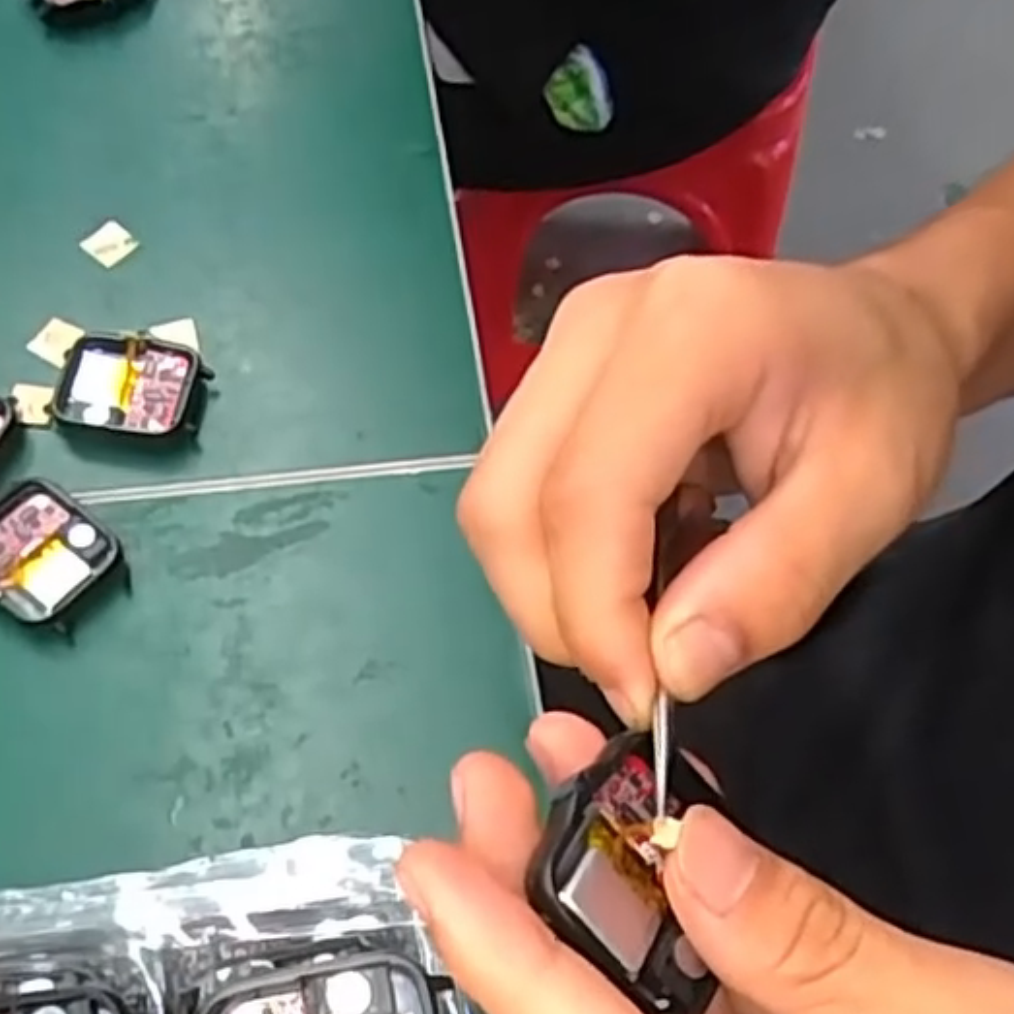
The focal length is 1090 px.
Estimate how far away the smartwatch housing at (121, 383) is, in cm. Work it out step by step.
Edge pixels: (54, 391), (207, 391)
Actual size ≈ 5.0 cm
Size in pixels = 207 − 54 = 153 px
Distance = focal length × actual size / size in pixels = 1090 × 5.0 / 153 = 35.6 cm
